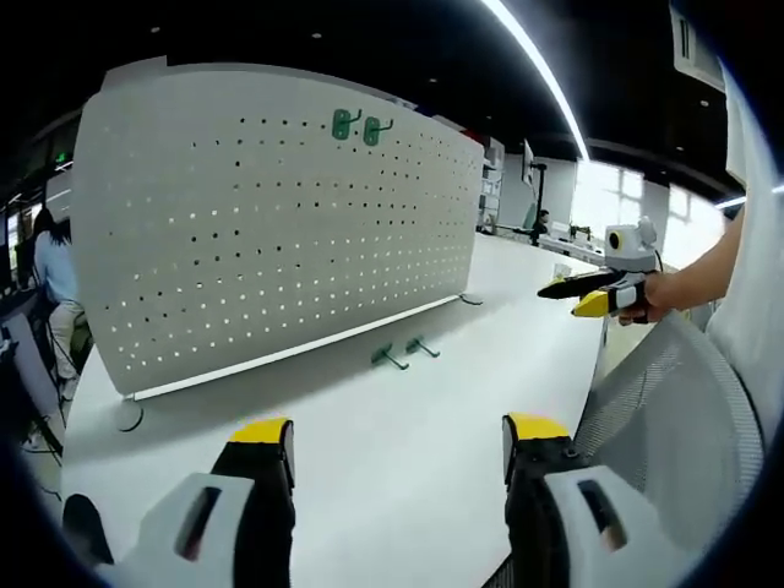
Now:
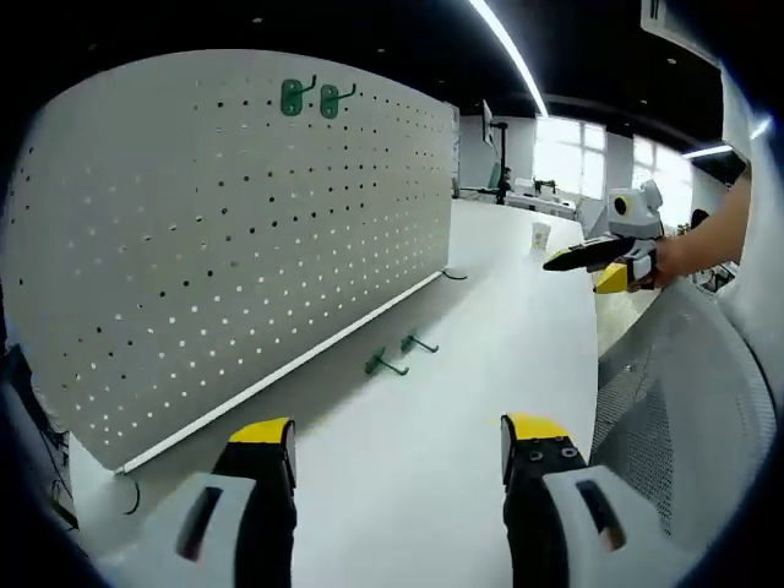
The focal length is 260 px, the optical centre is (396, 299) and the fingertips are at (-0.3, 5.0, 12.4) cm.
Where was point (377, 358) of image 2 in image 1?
[383, 352]
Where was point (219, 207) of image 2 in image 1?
[260, 204]
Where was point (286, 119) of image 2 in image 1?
[335, 141]
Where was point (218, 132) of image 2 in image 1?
[277, 144]
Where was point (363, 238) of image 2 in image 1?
[388, 250]
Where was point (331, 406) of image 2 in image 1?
[334, 384]
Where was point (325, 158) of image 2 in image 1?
[363, 178]
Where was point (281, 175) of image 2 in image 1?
[323, 187]
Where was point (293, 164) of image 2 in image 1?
[336, 179]
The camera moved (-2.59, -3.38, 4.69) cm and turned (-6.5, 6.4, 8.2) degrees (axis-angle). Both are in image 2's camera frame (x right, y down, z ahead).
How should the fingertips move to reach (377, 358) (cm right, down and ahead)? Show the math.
Match in image 1: (383, 352)
Lens distortion: small
With the camera's turn undone = (383, 352) rotated by (6.5, -6.4, -8.2) degrees = (360, 326)
Parallax in y = 326 - 358 = -32 px
Pixels from centre = 326 - 299 = 27 px
Depth = (focal length * move down - pixels from centre * move ahead) / parallax = (260 * (-3.38) - 27 * 4.69) / (-32) = (-878.8 - 126.63) / (-32) = -1005.43 / (-32) = 31.4 cm
Right of the camera = (x - centre x) * depth / focal length = (377 - 396) * 31.4 / 260 = -2.3 cm
Down from the camera = (y - centre y) * depth / focal length = (358 - 299) * 31.4 / 260 = 7.1 cm
Offset = (right, down, depth) - fingertips = (-2.3, 7.1, 31.4) - (-0.3, 5.0, 12.4) = (-2.0, 2.1, 19.0) cm
Between the fingers? no
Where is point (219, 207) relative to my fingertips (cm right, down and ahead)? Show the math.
Match in image 1: (260, 204)
Lens distortion: too large to triangulate
Depth by eye ~ 18.1 cm
Right of the camera ~ -15.7 cm
Down from the camera ~ -8.2 cm
Offset = (right, down, depth) - fingertips = (-15.7, -8.2, 18.1) - (-0.3, 5.0, 12.4) = (-15.4, -13.2, 5.7) cm
Between the fingers? no
